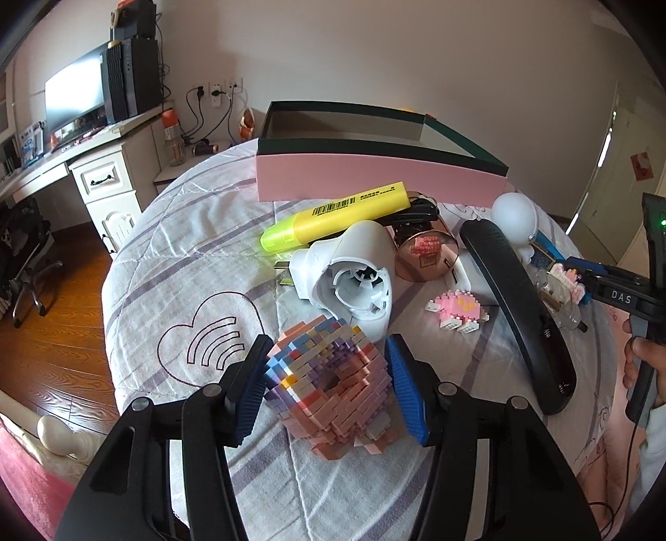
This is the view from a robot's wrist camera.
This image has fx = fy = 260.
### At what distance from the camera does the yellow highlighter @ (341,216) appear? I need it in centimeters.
approx. 15.1 cm

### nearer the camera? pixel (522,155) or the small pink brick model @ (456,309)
the small pink brick model @ (456,309)

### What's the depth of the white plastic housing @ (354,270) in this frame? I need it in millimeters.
approx. 124 mm

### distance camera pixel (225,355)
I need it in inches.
approx. 4.7 in

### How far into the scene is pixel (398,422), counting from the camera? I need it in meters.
approx. 0.099 m

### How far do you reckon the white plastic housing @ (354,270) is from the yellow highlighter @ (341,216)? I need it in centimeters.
approx. 4.3 cm

